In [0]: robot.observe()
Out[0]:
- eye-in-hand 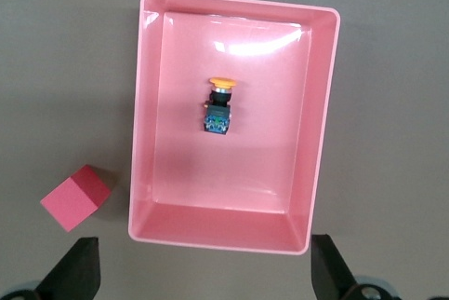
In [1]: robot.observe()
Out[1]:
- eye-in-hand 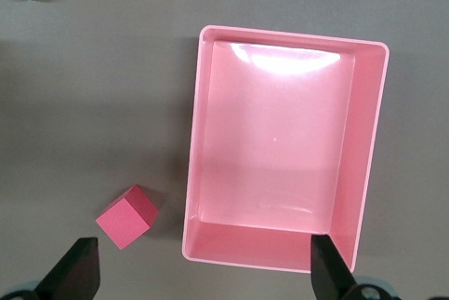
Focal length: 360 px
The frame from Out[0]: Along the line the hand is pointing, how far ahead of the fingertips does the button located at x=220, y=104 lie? Along the gripper's pointing direction, the button located at x=220, y=104 lies ahead of the fingertips by 14.2 in.
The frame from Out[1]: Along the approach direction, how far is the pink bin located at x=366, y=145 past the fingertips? For the fingertips to be even with the pink bin located at x=366, y=145, the arm must advance 12.5 in.
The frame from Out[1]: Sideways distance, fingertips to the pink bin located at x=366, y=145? The sideways correction needed to align the end effector with the pink bin located at x=366, y=145 is 7.9 in to the right.
